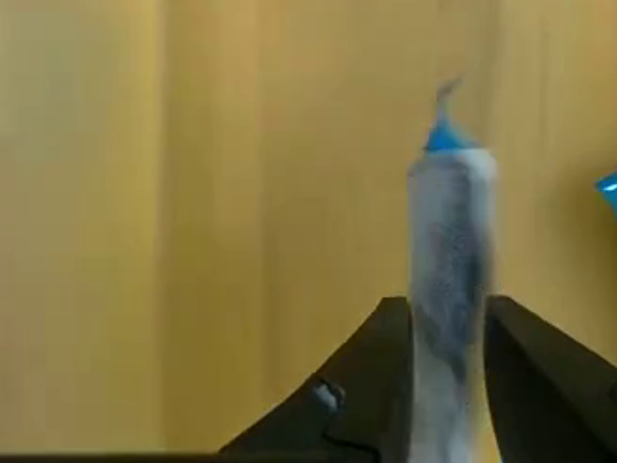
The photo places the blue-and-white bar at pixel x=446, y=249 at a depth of 12 cm.
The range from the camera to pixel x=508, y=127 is 15 cm.
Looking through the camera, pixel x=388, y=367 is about 8 cm away.
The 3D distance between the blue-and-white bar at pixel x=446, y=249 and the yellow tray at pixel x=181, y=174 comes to 7 cm.
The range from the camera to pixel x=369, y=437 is 6 cm.
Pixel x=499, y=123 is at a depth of 15 cm.
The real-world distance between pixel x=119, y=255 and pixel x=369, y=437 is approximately 10 cm.
